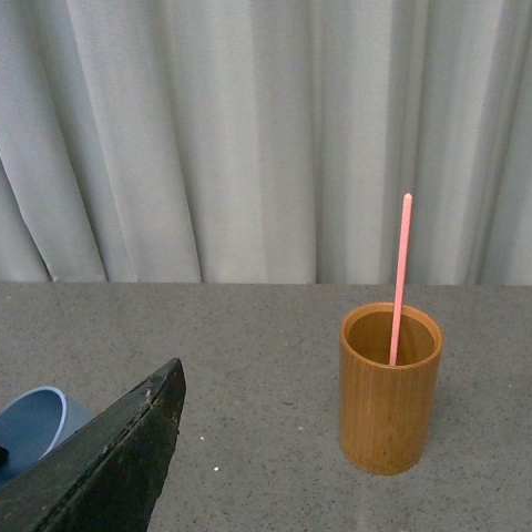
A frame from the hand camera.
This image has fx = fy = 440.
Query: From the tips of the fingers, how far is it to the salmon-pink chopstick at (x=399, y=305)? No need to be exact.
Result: about 0.28m
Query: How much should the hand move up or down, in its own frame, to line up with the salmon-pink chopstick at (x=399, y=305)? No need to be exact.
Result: down: 0.14m
